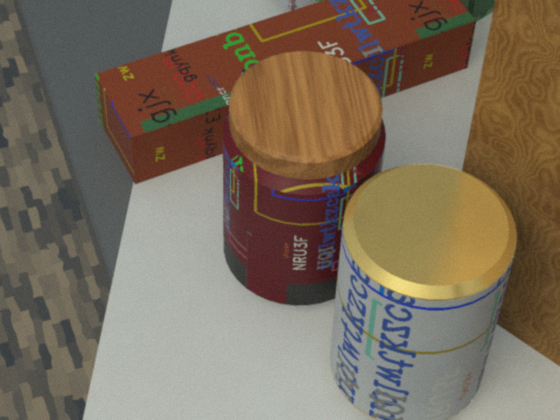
estimated depth of the box at (x=199, y=78) ... 0.741m
farther from camera (the can at (x=419, y=290) vs pixel (x=211, y=157)) ... pixel (x=211, y=157)
the jar at (x=296, y=171) distance to camera ... 0.616m
distance from camera to pixel (x=328, y=301) ... 0.699m
